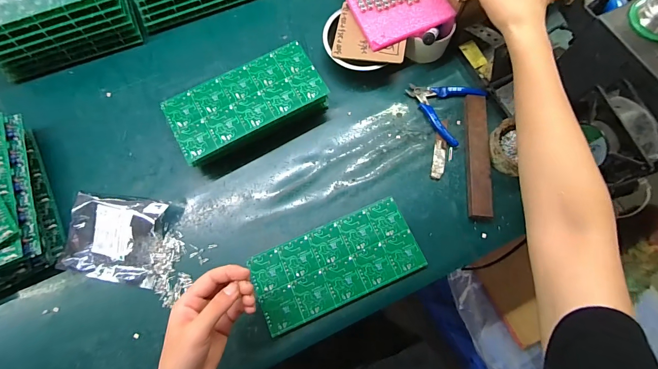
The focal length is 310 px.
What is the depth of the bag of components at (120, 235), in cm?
42.8
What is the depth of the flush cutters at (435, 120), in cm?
49.4
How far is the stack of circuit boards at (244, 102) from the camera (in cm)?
47.5
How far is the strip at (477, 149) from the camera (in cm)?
46.6
